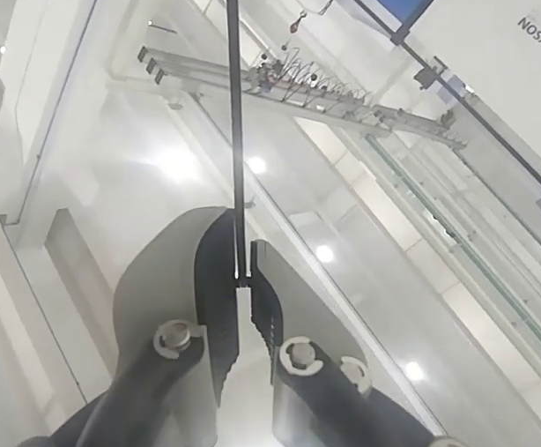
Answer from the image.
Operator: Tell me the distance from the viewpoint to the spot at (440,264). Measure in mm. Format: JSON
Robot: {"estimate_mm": 5790}
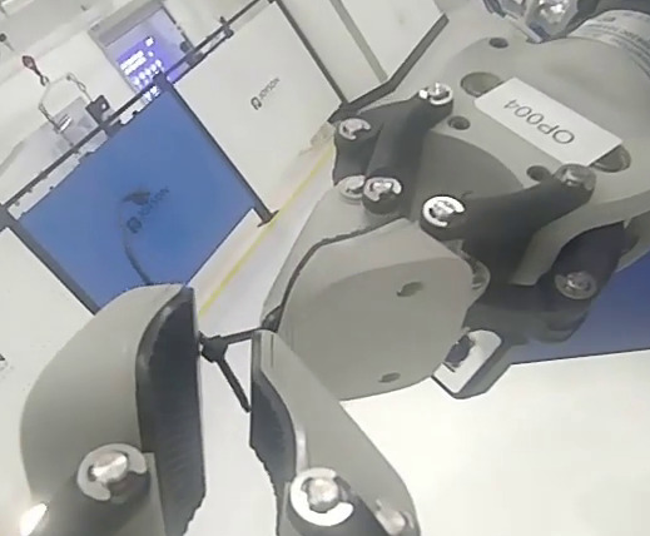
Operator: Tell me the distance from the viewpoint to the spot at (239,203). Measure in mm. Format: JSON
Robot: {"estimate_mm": 4052}
